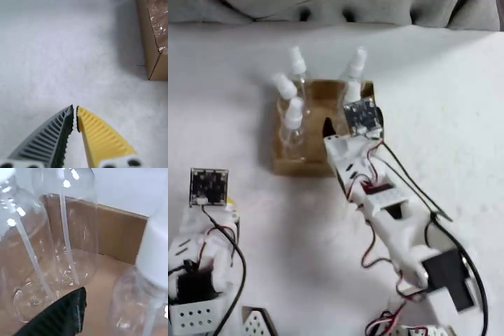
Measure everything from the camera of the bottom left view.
pixel column 58, row 323 distance to camera:
0.11 m
Euclidean pixel column 48, row 300–pixel column 111, row 200:
0.14 m
pixel column 48, row 300 z-depth:
0.21 m
